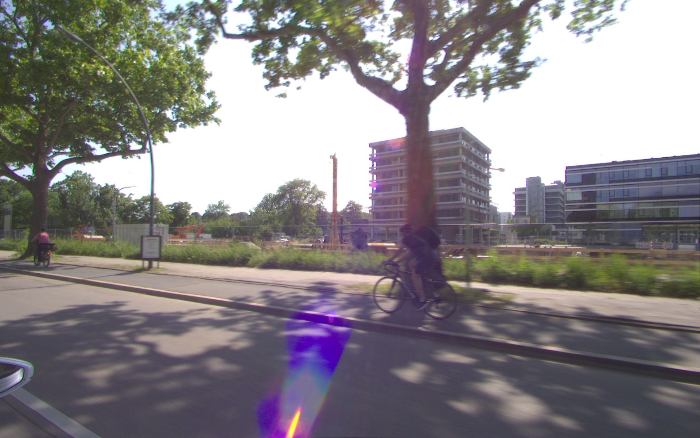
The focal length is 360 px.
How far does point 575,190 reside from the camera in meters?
78.6

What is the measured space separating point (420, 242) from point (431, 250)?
24cm

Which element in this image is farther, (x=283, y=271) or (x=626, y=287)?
(x=283, y=271)

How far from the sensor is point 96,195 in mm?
69141

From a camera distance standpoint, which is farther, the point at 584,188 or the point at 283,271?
the point at 584,188

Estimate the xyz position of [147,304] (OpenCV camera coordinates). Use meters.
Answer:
(-4.72, 1.77, 8.35)

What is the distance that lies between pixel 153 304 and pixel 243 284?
2.71 m

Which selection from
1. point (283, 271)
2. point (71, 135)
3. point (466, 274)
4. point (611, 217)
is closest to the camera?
point (466, 274)

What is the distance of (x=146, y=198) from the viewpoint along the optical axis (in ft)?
249

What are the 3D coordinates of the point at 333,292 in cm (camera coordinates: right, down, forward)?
(-44, 165, 913)

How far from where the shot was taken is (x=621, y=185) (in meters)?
74.2

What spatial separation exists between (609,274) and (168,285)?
41.8ft

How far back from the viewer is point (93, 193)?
238 ft

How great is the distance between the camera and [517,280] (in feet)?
34.3

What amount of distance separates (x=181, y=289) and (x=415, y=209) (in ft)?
22.0

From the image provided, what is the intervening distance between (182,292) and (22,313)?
3.20 meters

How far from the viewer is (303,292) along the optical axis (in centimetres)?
927

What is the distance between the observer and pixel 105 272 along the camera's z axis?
46.9 ft

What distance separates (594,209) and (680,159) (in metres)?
16.3

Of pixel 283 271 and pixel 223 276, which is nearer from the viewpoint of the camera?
pixel 223 276

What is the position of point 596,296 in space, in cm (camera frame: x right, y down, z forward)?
(585, 163, 852)

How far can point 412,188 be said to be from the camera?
8.63m

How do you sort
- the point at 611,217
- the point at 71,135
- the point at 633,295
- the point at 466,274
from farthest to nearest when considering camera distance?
the point at 611,217
the point at 71,135
the point at 466,274
the point at 633,295
